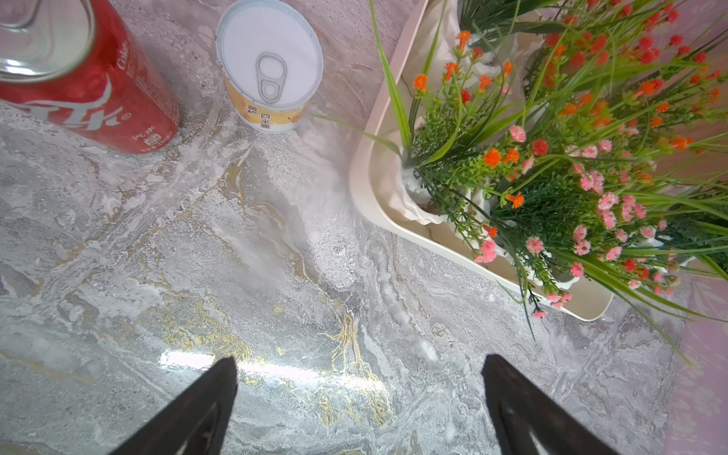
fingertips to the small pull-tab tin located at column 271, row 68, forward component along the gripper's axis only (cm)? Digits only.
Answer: 15
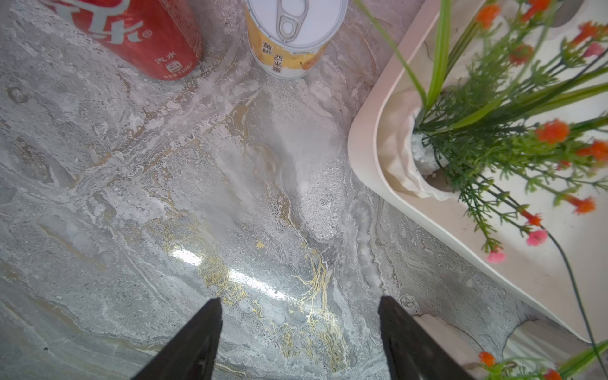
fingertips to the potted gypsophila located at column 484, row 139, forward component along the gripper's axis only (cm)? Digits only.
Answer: 6
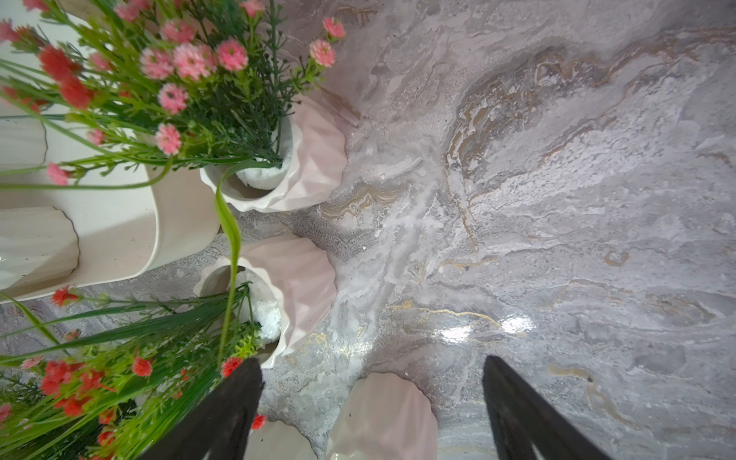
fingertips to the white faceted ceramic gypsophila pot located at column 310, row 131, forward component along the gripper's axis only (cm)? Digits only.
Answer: 12
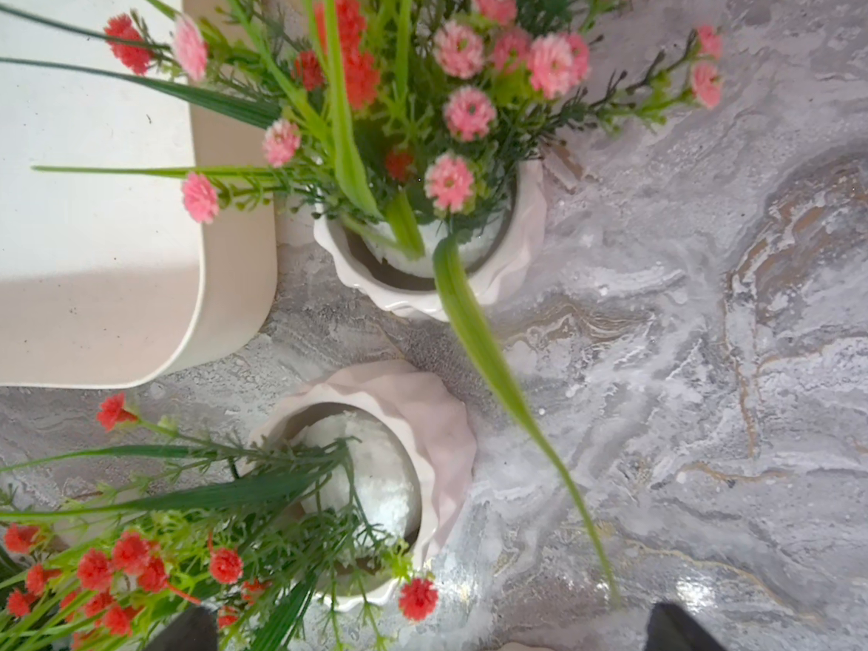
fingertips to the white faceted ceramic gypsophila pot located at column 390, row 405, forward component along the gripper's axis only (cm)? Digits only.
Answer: 10
